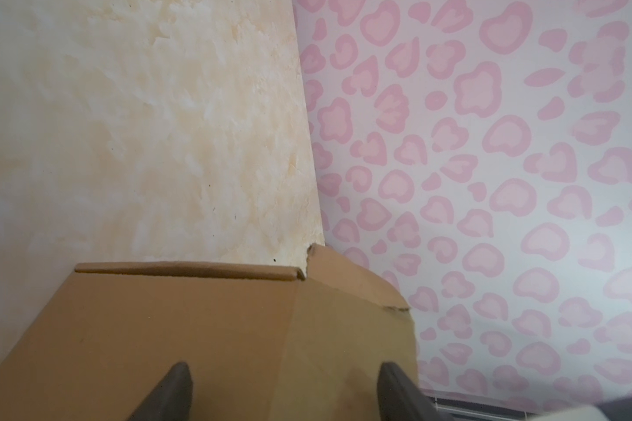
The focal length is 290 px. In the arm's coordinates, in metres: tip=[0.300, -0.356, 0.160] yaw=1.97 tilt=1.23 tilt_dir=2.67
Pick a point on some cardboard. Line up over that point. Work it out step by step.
Cardboard: at (284, 342)
Where the gripper would land: (281, 381)
Gap right in the picture ~ -0.001 m
Gap up in the picture ~ 0.011 m
Picture right, in the arm's axes = (cos(yaw), sin(yaw)) = (cos(1.97), sin(1.97)) = (-0.389, 0.921)
Picture up, in the arm's axes = (-sin(yaw), cos(yaw)) = (-0.921, -0.389)
Move = gap right * picture right + gap up * picture up = -0.001 * (-0.389, 0.921) + 0.011 * (-0.921, -0.389) = (-0.010, -0.005) m
Goal = tip + move = (0.300, -0.356) + (-0.010, -0.005) = (0.290, -0.361) m
Length of the move = sqrt((-0.010)**2 + (-0.005)**2) = 0.011 m
Lined up before the move (within 0.02 m)? 0.011 < 0.02, so yes
